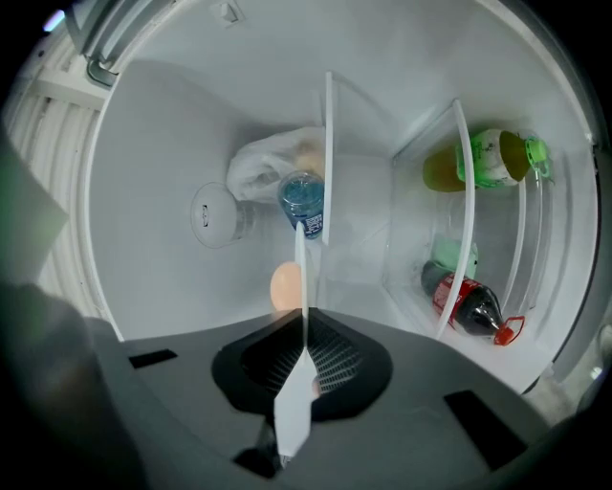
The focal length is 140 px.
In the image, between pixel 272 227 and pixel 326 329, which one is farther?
pixel 272 227

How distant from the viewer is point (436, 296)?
0.831 ft

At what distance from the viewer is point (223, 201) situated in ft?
0.831

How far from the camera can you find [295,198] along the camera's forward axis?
19.7 centimetres

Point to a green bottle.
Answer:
(491, 158)

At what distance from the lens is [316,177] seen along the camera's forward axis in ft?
0.664

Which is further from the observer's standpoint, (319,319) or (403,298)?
(403,298)

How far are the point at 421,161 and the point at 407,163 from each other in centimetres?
4.1

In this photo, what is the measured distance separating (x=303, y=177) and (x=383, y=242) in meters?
0.334

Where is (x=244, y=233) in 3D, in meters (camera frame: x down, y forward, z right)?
(-0.021, 0.347, -0.157)

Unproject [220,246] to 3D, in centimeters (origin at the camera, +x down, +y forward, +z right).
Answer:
(0.9, 26.9, -17.5)

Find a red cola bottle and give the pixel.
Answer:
(470,303)

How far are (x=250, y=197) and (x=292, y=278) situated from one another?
20.8 cm

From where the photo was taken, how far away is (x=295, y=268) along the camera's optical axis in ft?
0.458

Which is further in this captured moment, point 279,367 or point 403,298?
point 403,298

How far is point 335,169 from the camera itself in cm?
40.1

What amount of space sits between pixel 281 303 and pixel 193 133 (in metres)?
0.279

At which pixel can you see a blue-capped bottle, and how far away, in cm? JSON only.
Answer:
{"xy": [303, 198], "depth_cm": 19.6}

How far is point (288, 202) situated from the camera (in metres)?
0.197

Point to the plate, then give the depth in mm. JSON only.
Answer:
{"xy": [285, 287], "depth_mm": 136}

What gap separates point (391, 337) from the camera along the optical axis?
63 mm
